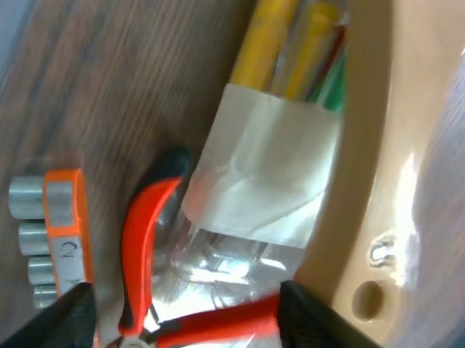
* **finger alignment to the pliers at pixel (x=233, y=323) (centimetres; positive means left and down):** (-1.6, 2.4)
* **TCP to the pliers at pixel (x=233, y=323) along tool axis (centimetres):** 1.2
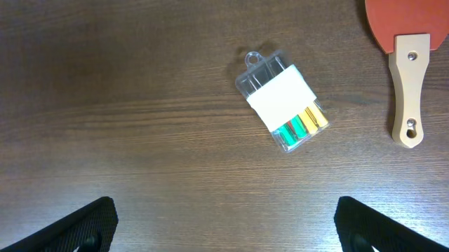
* **finger alignment to the wooden handle at pixel (x=409, y=58) (centimetres; count left and down as positive):** (-21.6, -3.3)
* **TCP to the wooden handle at pixel (x=409, y=58) along tool axis (centimetres):** 20.0
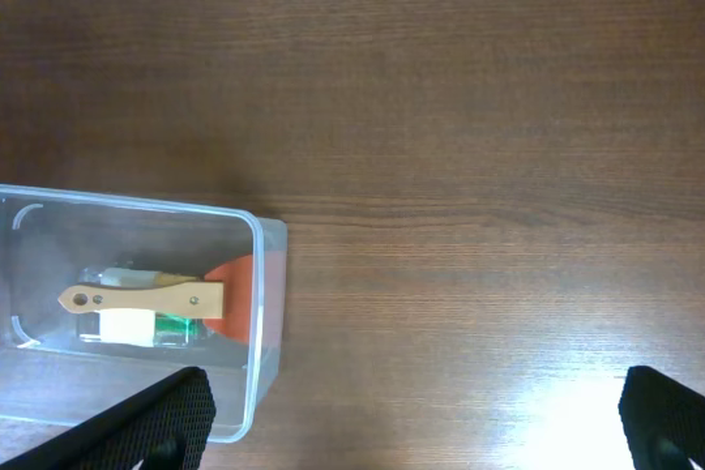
* **TCP to the wooden handle at pixel (x=188, y=299) along tool axis (centimetres):** 25.3
